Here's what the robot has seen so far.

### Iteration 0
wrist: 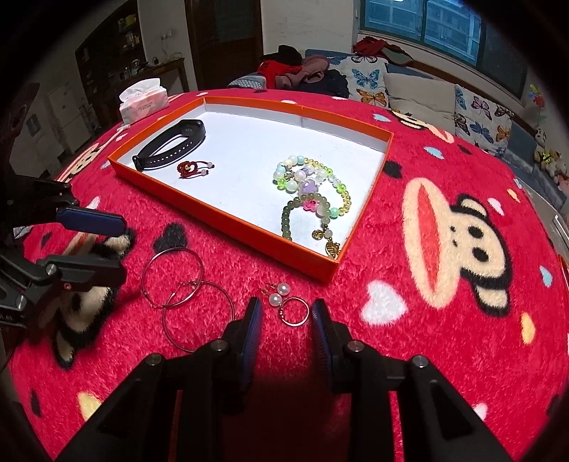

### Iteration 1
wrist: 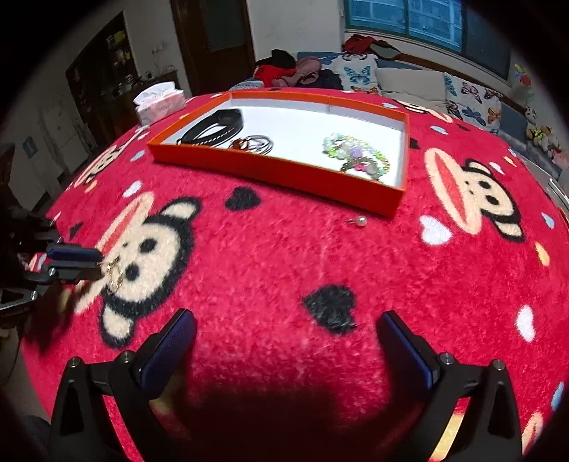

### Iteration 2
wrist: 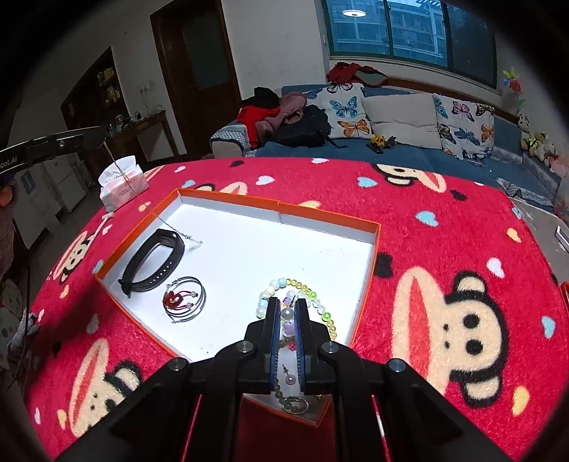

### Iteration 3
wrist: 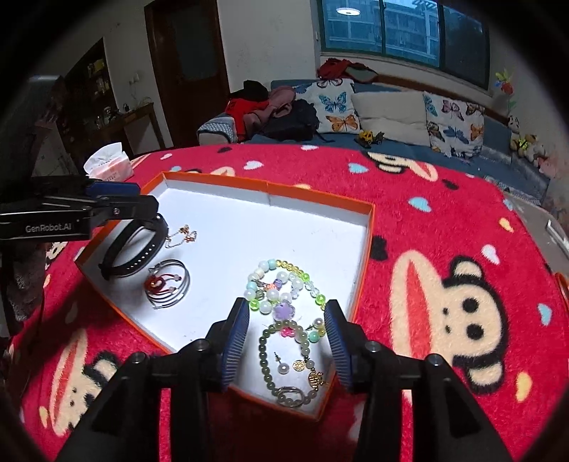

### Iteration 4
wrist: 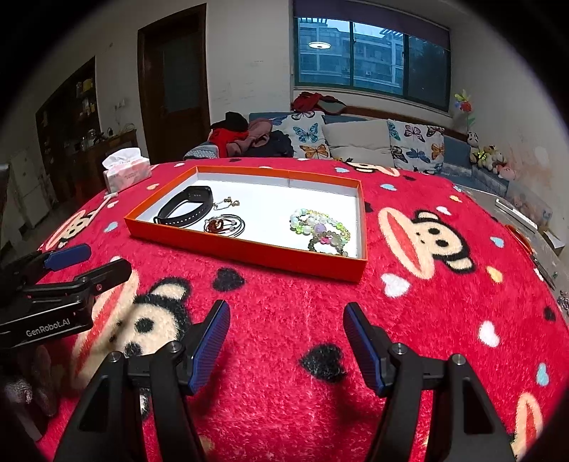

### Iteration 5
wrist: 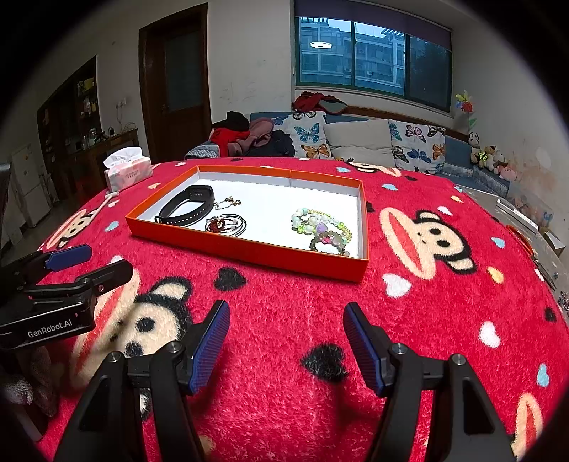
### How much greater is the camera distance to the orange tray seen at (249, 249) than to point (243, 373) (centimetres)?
7.7 centimetres

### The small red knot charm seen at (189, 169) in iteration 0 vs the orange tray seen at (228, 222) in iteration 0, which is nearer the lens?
The orange tray

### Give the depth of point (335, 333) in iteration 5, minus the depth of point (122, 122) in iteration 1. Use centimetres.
-153.8 centimetres

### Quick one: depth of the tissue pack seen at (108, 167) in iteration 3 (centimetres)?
33.8 centimetres

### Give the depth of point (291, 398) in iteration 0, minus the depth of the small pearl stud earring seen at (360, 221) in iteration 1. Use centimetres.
-5.6 centimetres

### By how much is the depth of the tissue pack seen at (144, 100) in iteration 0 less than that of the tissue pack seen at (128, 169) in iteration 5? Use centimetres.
6.4 centimetres

